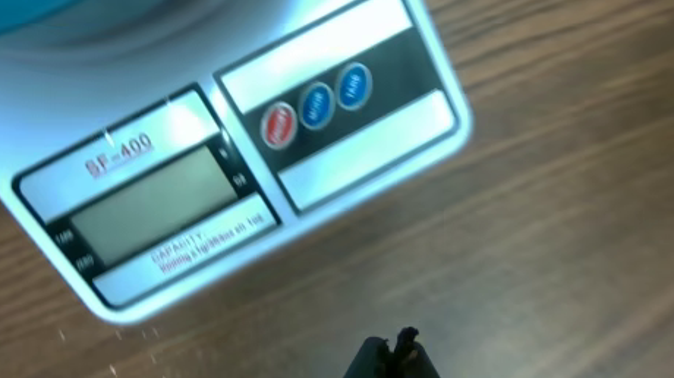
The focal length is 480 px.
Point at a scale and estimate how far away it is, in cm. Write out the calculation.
Pixel: (173, 141)
Opposite edges: (3, 201), (428, 18)
Span in pixels = √((428 − 3)² + (201 − 18)²) = 463 px
Actual span ≈ 15.0 cm
Depth = focal length × actual span / span in pixels = 480 × 15.0 / 463 = 15.6 cm
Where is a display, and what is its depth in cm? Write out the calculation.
Pixel: (144, 213)
Opposite edges: (89, 242), (222, 171)
Span in pixels = √((222 − 89)² + (242 − 171)²) = 151 px
Actual span ≈ 5.0 cm
Depth = focal length × actual span / span in pixels = 480 × 5.0 / 151 = 15.9 cm
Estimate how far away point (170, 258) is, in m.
0.164
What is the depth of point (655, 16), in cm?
19.3
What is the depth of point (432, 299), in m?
0.196
